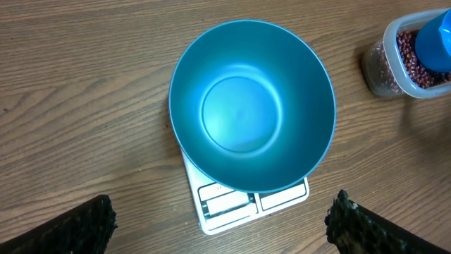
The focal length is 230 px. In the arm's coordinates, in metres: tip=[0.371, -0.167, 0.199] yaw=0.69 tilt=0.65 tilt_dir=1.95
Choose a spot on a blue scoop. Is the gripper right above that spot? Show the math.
Blue scoop: at (433, 42)
Where the gripper would land: (189, 179)
Offset right in the image ≈ 0.317 m
Offset up in the image ≈ 0.187 m
Image right, in the arm's axes = (cos(yaw), sin(yaw)) = (cos(0.69), sin(0.69)) = (0.771, 0.637)
Image up, in the arm's axes = (-sin(yaw), cos(yaw)) = (-0.637, 0.771)
Move = offset right × image right + offset up × image up = 0.317 × (0.771, 0.637) + 0.187 × (-0.637, 0.771) = (0.125, 0.346) m
Target = tip + move = (0.371, -0.167) + (0.125, 0.346) = (0.496, 0.179) m
Length of the move = √(0.125² + 0.346²) = 0.368 m
Lined up (within 0.02 m)? 0.368 ≥ 0.02, so no
